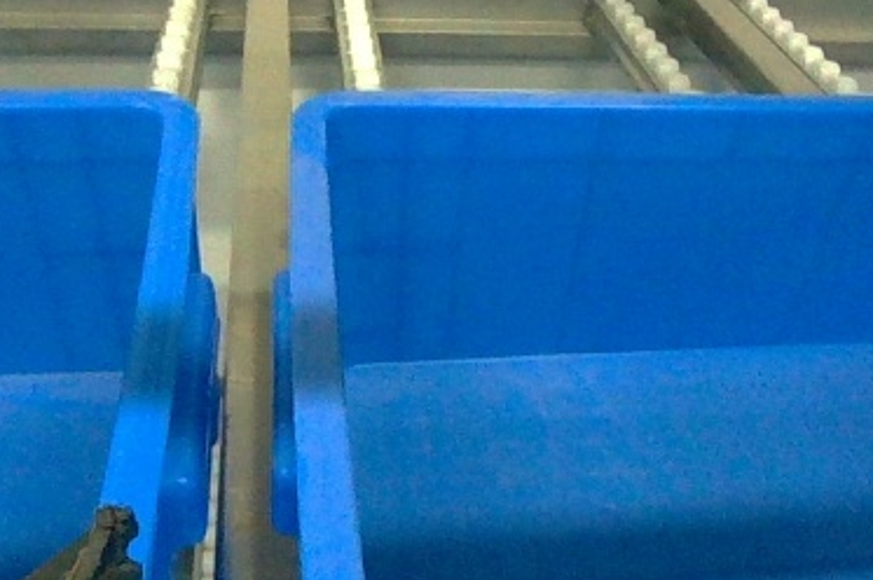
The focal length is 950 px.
[INFO] remaining stroke from the fingertips to the blue box located at (644,373): 37.9 cm
[INFO] the blue box located at (644,373) side relative to gripper (left/right): right
